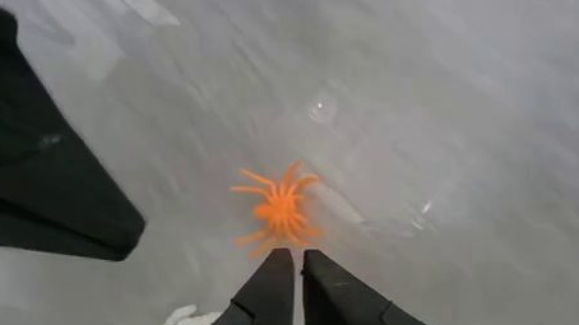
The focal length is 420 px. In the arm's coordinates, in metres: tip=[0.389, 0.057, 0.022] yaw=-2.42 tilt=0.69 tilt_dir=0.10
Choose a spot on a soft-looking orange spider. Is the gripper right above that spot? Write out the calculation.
Soft-looking orange spider: pixel (278, 210)
Going straight down, the gripper lands at: (344, 264)
Gap right in the picture ≈ -0.023 m
Gap up in the picture ≈ 0.016 m
Picture right, in the arm's axes = (cos(yaw), sin(yaw)) = (cos(-2.42), sin(-2.42)) = (-0.751, -0.661)
Picture up, in the arm's axes = (-sin(yaw), cos(yaw)) = (0.661, -0.751)
Move = gap right * picture right + gap up * picture up = -0.023 * (-0.751, -0.661) + 0.016 * (0.661, -0.751) = (0.028, 0.003) m
New position = tip + move = (0.389, 0.057) + (0.028, 0.003) = (0.417, 0.060) m
Length of the move = sqrt(0.028^2 + 0.003^2) = 0.028 m
Lined up (within 0.02 m)? 0.028 >= 0.02, so no
